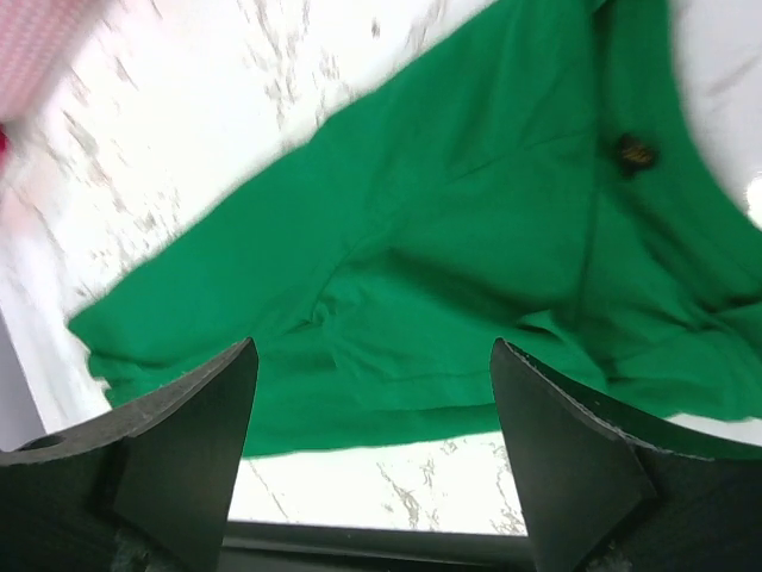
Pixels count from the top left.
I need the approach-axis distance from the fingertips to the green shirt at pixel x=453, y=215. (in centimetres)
~10.7 centimetres
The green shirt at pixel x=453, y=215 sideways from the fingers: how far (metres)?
0.042 metres right
